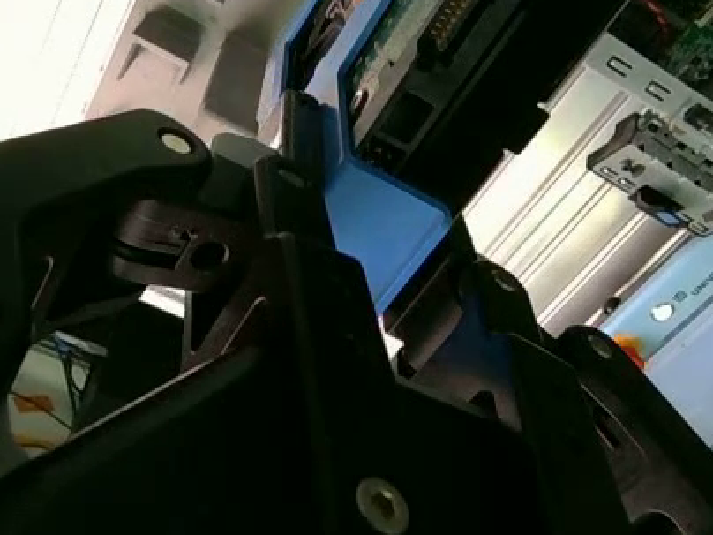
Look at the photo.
### Depth estimate for the surface at column 20, row 474, please.
0.061 meters

### Between the surface at column 646, row 97 and the surface at column 16, row 2, how far is it?
0.378 meters

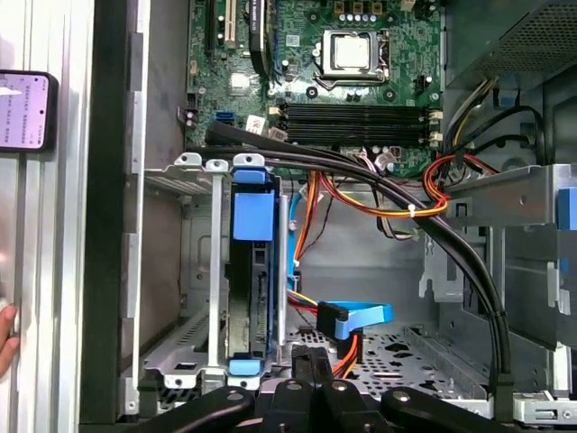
### Depth estimate for the surface at column 30, row 43, please.
0.361 meters

### Between the surface at column 30, row 43 and the surface at column 466, row 258, how far is it?
0.453 meters

